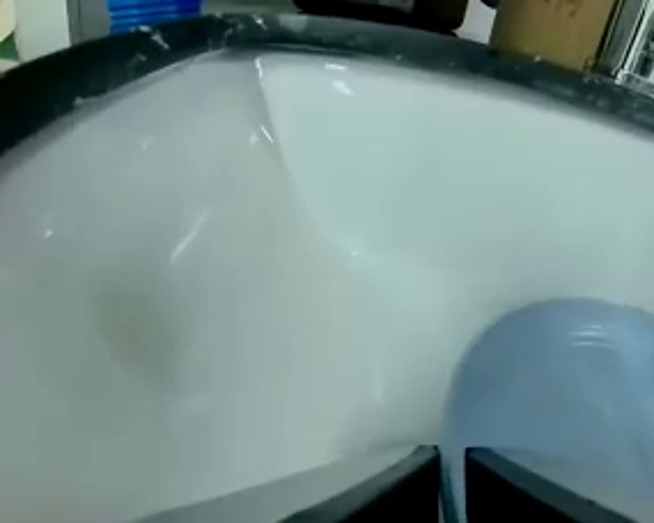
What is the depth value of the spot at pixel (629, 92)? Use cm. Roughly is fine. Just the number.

11

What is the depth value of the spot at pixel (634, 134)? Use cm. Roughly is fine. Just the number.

13

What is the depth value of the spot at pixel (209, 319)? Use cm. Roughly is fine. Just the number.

15

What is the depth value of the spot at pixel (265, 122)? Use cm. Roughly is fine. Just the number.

16

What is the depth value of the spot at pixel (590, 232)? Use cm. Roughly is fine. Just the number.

16

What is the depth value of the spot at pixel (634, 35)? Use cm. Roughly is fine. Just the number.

13

